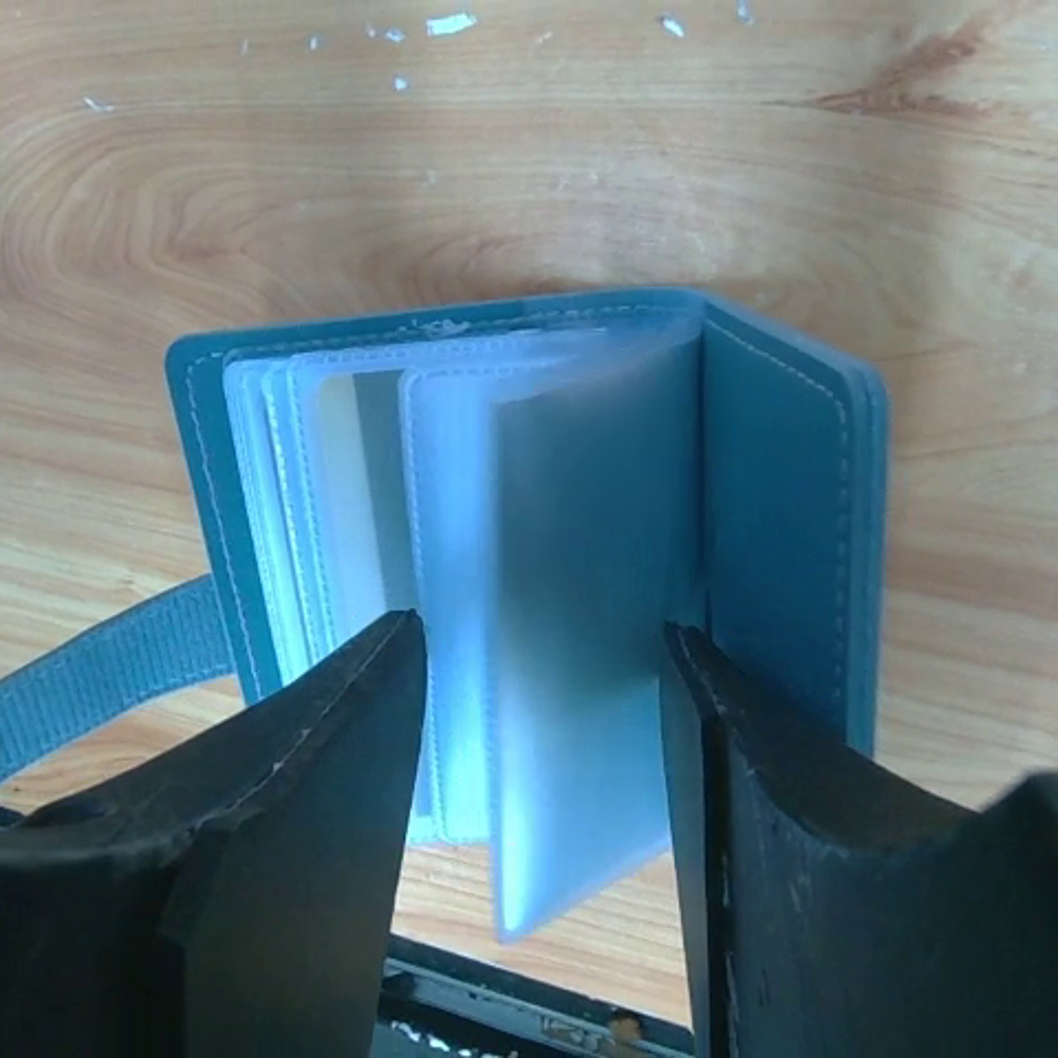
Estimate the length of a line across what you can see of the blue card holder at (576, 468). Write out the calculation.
Actual span ~ 10.0 cm
Edges: (516, 301), (585, 897)
Span in the image = sqrt((585 - 516)**2 + (897 - 301)**2) = 600 px
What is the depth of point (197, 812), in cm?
7.3
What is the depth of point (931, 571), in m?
0.161
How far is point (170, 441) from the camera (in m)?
0.210
